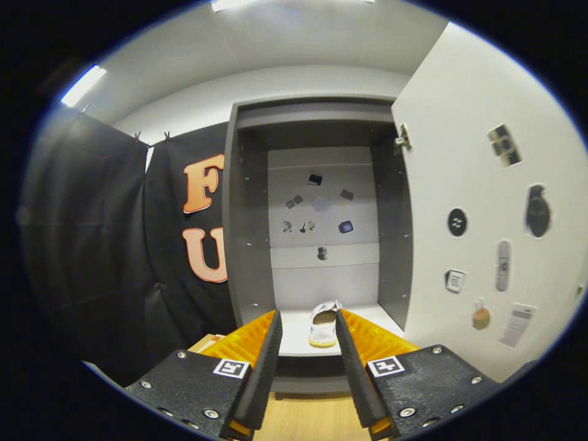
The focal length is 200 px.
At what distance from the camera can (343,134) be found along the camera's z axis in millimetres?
430

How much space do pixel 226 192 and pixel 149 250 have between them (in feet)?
2.74

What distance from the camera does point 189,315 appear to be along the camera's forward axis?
795 mm

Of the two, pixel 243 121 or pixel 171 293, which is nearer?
pixel 243 121

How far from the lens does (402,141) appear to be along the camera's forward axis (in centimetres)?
28.4

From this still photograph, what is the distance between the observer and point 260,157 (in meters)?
0.53

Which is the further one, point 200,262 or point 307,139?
point 200,262

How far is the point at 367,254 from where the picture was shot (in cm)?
56.5

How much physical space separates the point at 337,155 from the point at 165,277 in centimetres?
98.5

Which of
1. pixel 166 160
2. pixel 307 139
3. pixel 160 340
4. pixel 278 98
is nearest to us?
pixel 278 98

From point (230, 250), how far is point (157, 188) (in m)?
0.88

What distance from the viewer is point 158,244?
2.771 ft

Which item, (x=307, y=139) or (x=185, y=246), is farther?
(x=185, y=246)

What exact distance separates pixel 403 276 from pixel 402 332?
0.15 meters

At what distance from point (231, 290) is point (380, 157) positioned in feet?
1.70

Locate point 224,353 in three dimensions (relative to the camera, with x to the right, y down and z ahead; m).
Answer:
(-0.038, 0.077, 0.077)

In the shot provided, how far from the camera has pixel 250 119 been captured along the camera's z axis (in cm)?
33.6

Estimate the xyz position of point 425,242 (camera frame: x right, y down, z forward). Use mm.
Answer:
(194, 35, 251)

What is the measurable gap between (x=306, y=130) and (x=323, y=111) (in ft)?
0.24

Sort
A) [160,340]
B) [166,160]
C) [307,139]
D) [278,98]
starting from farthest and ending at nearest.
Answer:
[166,160], [160,340], [307,139], [278,98]

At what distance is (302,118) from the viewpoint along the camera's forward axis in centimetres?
32.9

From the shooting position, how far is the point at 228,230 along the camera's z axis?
1.074ft

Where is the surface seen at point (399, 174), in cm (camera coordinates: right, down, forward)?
(22.4, -11.6, 38.2)
